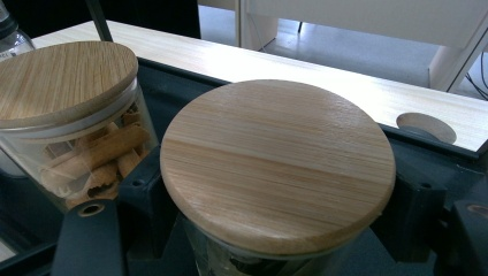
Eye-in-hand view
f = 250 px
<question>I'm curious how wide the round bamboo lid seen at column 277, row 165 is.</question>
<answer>roughly 6.2 cm</answer>
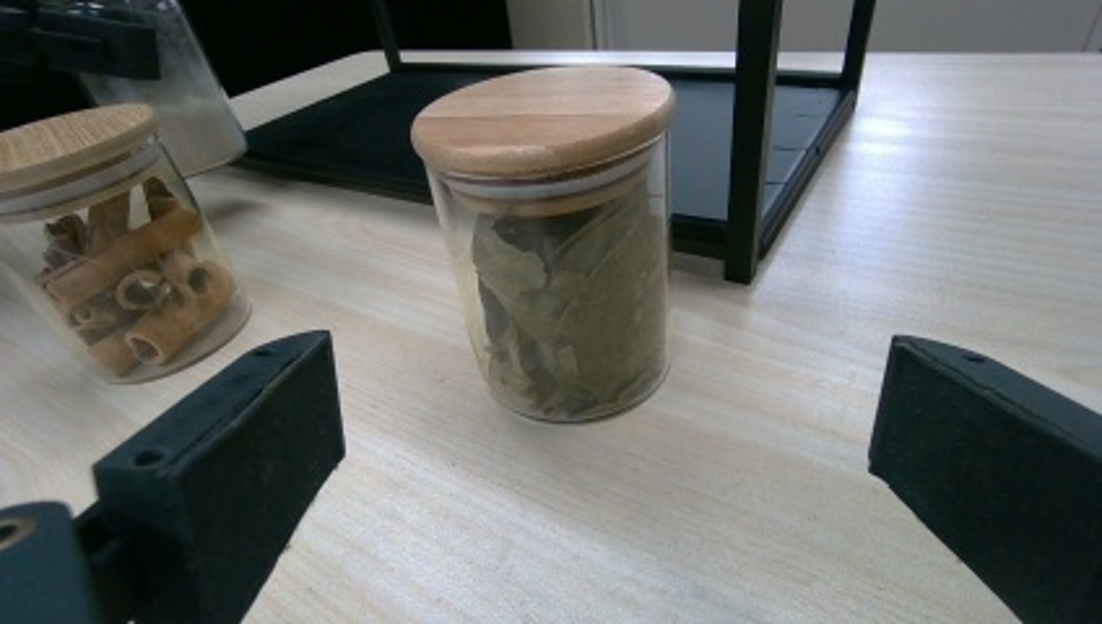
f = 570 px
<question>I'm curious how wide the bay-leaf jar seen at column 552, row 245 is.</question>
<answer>roughly 6.1 cm</answer>
